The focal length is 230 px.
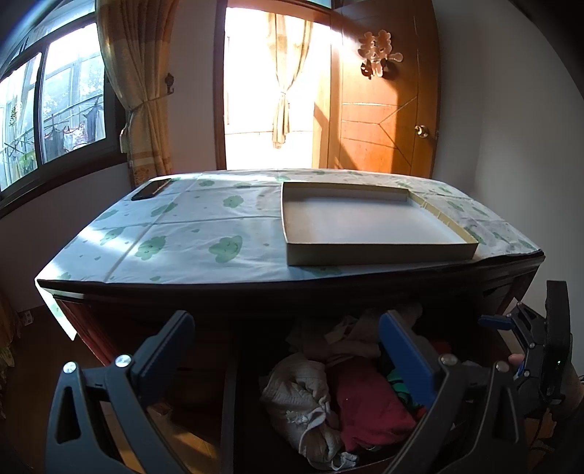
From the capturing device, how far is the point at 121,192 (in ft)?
2.800

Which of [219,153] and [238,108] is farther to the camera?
[238,108]

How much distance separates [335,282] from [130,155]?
1058 millimetres

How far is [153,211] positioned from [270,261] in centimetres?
30.5

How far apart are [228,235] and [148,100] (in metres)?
0.998

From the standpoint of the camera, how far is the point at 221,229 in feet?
1.068

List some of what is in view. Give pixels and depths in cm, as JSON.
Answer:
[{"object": "wooden door", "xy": [380, 109], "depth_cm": 92.6}]

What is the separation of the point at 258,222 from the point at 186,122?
952 millimetres

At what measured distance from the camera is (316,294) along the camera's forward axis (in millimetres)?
224

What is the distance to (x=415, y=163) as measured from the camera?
2.899 feet

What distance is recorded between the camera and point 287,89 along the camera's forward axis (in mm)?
2378

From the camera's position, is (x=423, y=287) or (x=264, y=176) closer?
(x=423, y=287)

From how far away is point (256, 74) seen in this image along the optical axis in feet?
7.070

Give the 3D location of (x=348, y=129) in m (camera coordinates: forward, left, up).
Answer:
(1.164, -0.377, 0.724)

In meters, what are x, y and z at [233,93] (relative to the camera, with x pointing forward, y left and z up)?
(2.191, 0.640, 1.906)

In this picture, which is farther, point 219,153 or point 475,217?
point 219,153

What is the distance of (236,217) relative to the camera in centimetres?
36.4

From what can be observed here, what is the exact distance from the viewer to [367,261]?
0.246 meters
